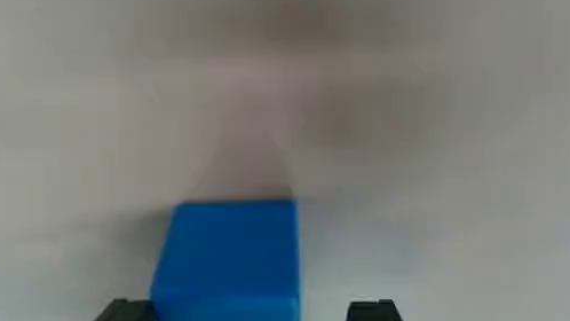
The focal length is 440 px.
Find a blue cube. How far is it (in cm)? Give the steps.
Pixel: (226, 298)
Edge pixels: (151, 291), (297, 287)
Size in pixels = √((297 − 151)² + (291 − 287)²) = 146 px
Real size ≈ 4.7 cm
Depth = focal length × real size / size in pixels = 440 × 4.7 / 146 = 14.2 cm
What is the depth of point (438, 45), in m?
0.148
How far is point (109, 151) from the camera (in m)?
0.169
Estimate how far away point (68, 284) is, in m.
0.207
